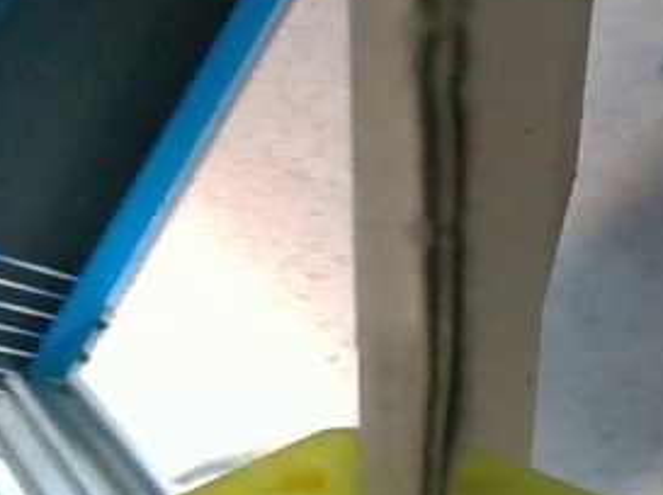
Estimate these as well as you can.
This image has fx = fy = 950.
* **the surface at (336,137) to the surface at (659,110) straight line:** 23 centimeters
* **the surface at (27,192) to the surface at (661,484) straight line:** 50 centimeters
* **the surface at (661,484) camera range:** 47 centimeters
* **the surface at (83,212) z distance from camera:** 78 centimeters
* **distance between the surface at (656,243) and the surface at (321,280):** 22 centimeters
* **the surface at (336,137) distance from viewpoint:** 66 centimeters
